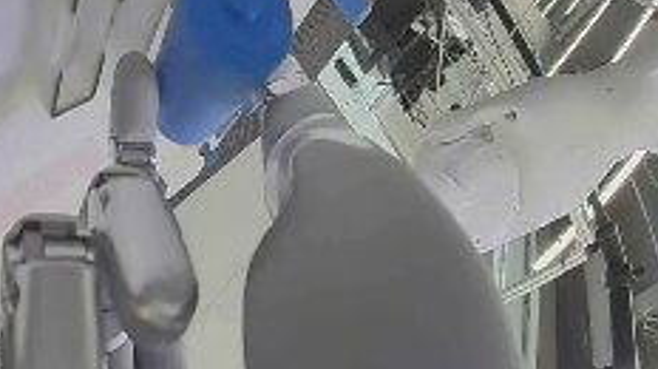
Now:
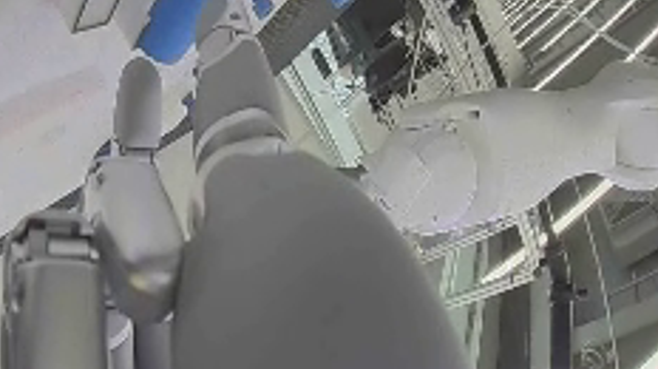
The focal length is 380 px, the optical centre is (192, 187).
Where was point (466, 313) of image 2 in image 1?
[521, 311]
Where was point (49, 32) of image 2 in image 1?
[26, 121]
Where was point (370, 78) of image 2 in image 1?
[397, 77]
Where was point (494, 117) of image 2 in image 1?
[532, 115]
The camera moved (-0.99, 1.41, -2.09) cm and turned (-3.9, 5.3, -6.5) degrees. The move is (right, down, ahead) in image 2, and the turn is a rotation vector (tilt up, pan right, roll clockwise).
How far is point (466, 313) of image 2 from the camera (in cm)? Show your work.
In image 1: (521, 311)
Lens distortion: too large to triangulate
Depth by eye: about 200.0 cm
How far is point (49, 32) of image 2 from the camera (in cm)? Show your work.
In image 1: (26, 121)
Lens distortion: too large to triangulate
Depth by eye: about 14.9 cm
